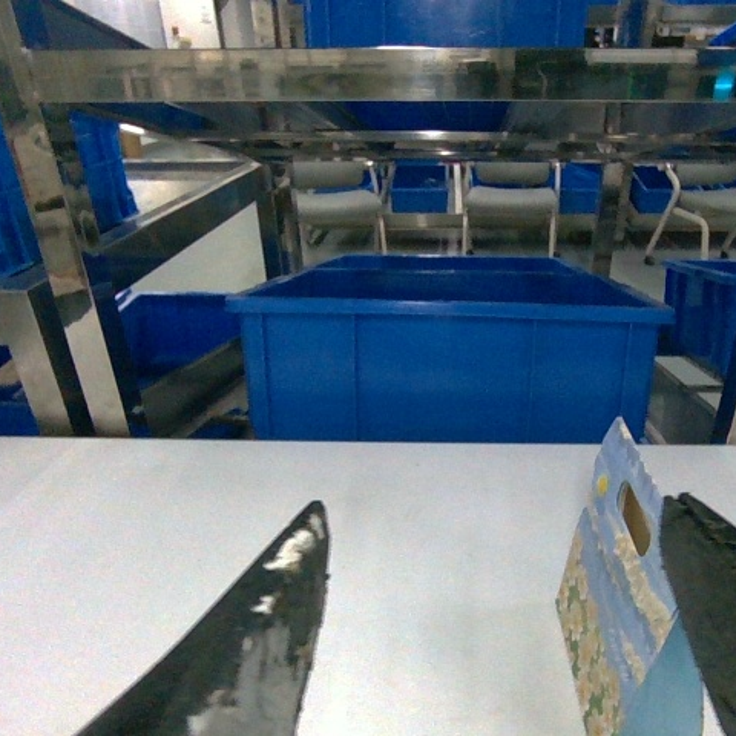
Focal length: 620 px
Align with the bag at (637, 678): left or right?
Right
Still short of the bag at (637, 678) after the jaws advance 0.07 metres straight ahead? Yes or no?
Yes
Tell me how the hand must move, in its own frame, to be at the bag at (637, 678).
Right by 0.086 metres / down by 0.205 metres / forward by 0.106 metres
